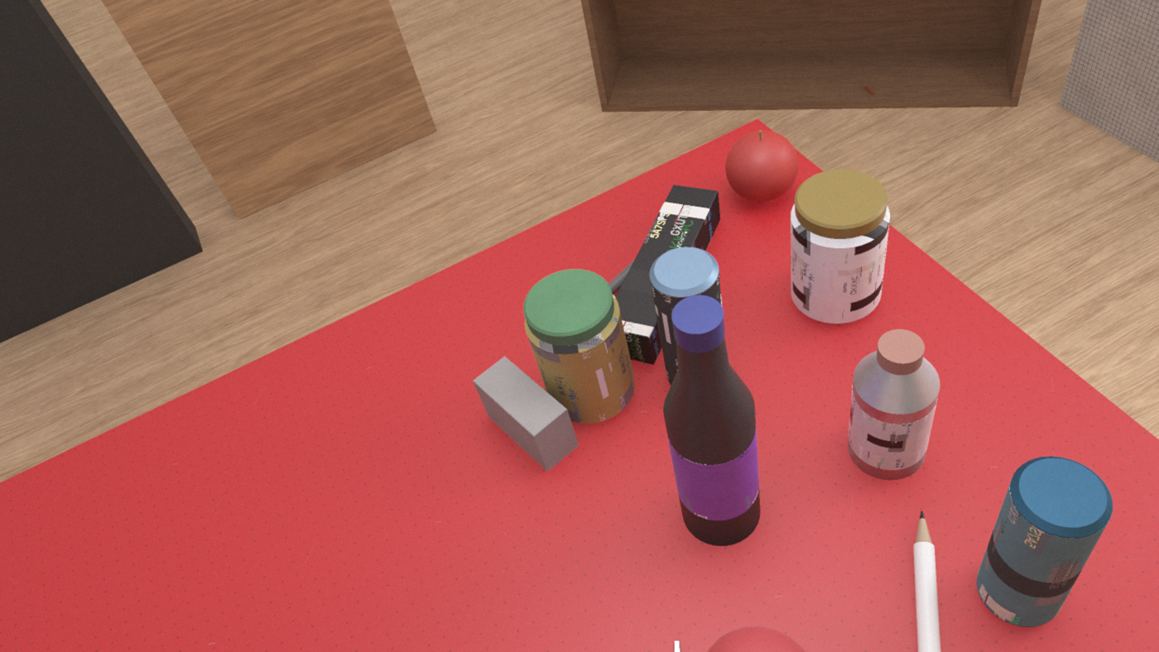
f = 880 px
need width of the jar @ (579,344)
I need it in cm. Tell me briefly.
roughly 7.4 centimetres

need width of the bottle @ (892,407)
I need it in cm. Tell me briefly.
roughly 5.6 centimetres

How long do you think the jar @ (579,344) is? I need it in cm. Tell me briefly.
I'd put the jar @ (579,344) at 13.2 centimetres.

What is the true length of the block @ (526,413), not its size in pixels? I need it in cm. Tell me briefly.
I'd put the block @ (526,413) at 9.8 centimetres.

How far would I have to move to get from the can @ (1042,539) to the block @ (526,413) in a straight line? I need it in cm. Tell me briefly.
Somewhere around 37.4 centimetres.

